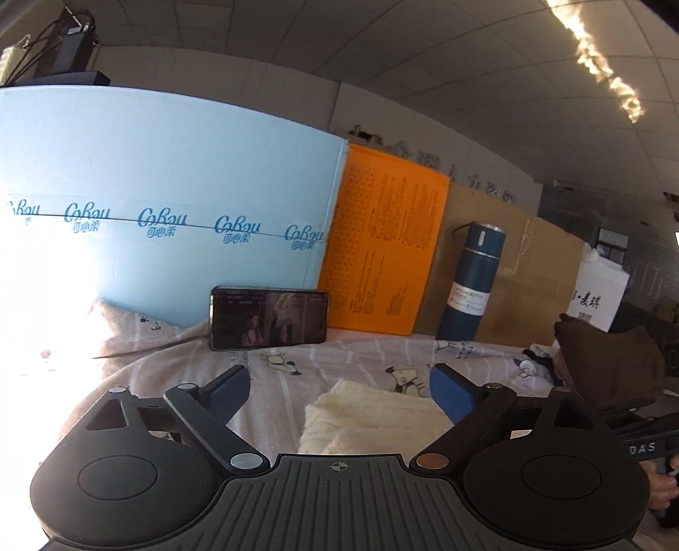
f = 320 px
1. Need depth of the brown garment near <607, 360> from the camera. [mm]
347 mm
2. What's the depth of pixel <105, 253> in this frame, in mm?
262 mm
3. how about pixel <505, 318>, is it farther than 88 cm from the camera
no
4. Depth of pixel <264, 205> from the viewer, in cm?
34.7 cm
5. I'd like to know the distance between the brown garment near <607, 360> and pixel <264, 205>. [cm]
53.6 cm
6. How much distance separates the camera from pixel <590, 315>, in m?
0.661 m
